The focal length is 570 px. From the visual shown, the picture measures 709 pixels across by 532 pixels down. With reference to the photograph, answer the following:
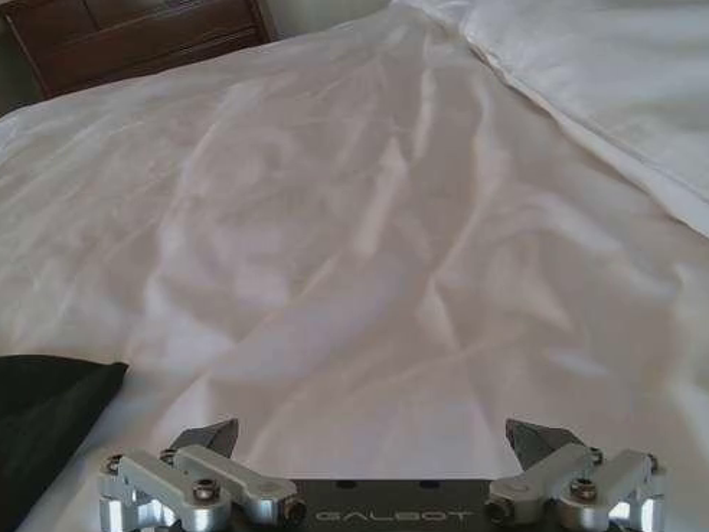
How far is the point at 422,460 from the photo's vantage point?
0.25 meters

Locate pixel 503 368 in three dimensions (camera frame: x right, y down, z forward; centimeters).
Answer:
(7.6, 5.3, 28.8)

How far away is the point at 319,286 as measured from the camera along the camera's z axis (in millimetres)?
406

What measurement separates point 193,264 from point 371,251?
0.17 meters

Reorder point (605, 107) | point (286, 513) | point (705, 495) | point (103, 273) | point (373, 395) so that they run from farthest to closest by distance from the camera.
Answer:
point (103, 273)
point (605, 107)
point (373, 395)
point (705, 495)
point (286, 513)

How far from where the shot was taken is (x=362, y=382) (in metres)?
0.31

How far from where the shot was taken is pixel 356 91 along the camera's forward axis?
74.5 centimetres

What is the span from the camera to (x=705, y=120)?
35.5 centimetres

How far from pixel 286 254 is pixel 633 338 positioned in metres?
0.27

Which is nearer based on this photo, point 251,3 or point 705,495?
point 705,495

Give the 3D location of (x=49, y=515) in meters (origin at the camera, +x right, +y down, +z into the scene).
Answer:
(-0.170, 0.140, 0.302)

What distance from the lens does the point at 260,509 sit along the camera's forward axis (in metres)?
0.11

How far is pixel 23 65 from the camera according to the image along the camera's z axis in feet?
9.62

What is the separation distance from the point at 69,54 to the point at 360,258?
2876 mm

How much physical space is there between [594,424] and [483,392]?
52mm

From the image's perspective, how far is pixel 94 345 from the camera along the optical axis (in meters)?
0.43

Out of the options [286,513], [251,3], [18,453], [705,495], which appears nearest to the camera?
[286,513]

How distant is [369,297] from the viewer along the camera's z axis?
37.6 centimetres

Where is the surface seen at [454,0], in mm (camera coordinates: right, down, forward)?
(172, -456, 999)

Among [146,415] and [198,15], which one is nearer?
[146,415]

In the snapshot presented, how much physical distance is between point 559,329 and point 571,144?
0.23m

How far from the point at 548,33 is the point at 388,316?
364 mm

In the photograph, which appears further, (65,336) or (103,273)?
(103,273)
